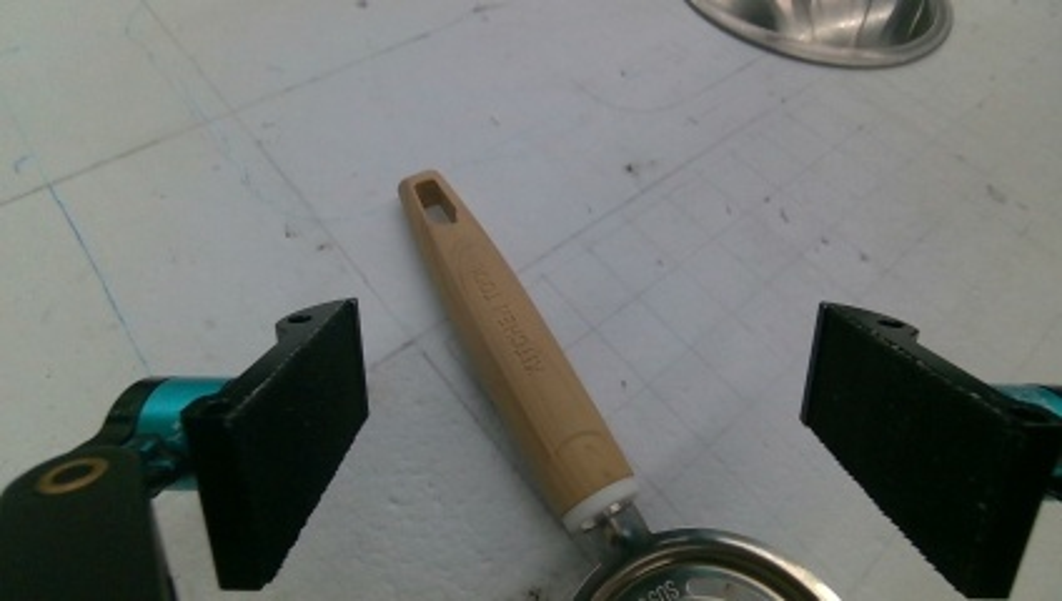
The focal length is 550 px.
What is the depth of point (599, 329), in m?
0.169
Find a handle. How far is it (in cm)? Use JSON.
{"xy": [532, 384], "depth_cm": 13.9}
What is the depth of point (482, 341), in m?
0.149
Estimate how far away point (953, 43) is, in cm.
27.2
